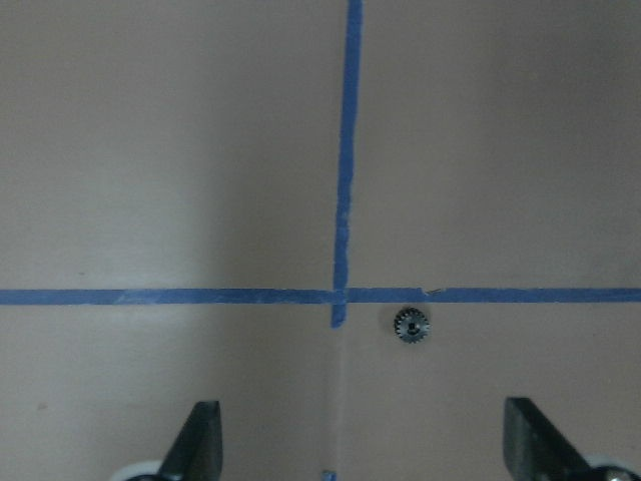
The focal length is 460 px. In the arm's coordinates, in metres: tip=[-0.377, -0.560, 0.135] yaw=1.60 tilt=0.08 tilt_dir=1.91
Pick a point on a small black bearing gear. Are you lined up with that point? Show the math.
Small black bearing gear: pixel (411, 321)
Where the gripper would land: (327, 309)
Offset right in the image ≈ 0.056 m
Offset up in the image ≈ -0.010 m
Image right, in the arm's axes = (cos(yaw), sin(yaw)) = (cos(1.60), sin(1.60)) = (-0.029, 1.000)
Image up, in the arm's axes = (-sin(yaw), cos(yaw)) = (-1.000, -0.029)
Move = offset right × image right + offset up × image up = 0.056 × (-0.029, 1.000) + (-0.010) × (-1.000, -0.029) = (0.008, 0.056) m
New position = tip + move = (-0.377, -0.560) + (0.008, 0.056) = (-0.369, -0.504) m
Length of the move = √(0.008² + 0.056²) = 0.057 m
Lined up (within 0.02 m)? 0.057 ≥ 0.02, so no
